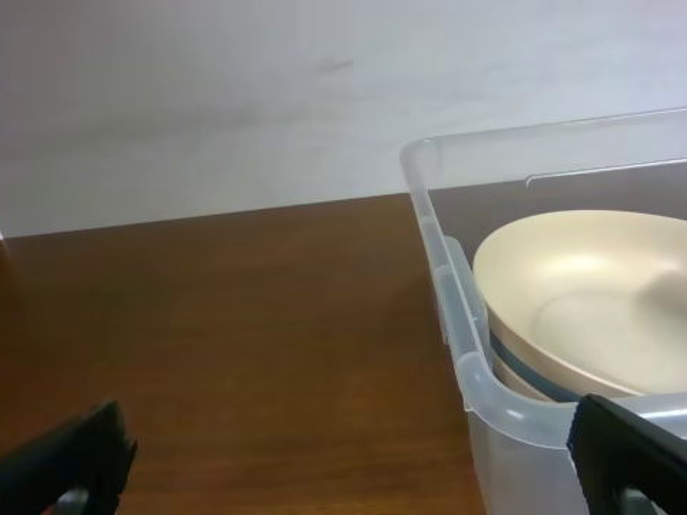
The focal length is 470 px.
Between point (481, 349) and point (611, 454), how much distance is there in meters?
0.08

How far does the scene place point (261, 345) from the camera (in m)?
0.39

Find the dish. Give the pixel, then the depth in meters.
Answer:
(611, 299), 0.328 meters

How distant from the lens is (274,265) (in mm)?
497

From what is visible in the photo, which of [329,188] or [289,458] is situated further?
[329,188]

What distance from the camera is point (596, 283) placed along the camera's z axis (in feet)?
1.11

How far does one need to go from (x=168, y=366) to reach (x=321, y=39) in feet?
1.27

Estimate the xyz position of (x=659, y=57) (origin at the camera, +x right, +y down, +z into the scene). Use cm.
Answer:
(36.1, -22.9, 51.8)

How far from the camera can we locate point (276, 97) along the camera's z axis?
1.854 ft

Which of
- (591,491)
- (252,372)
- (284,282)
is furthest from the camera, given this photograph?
(284,282)

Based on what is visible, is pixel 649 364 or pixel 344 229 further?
pixel 344 229

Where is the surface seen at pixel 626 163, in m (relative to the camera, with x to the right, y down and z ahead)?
(0.223, -0.074, 0.359)

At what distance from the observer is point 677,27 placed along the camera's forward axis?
50.2 cm

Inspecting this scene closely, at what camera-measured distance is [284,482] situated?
0.898 feet

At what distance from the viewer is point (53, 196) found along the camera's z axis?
648 mm

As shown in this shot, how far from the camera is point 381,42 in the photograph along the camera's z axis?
0.53 meters

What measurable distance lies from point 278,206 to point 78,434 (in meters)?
0.57

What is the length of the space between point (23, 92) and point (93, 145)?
3.83 inches
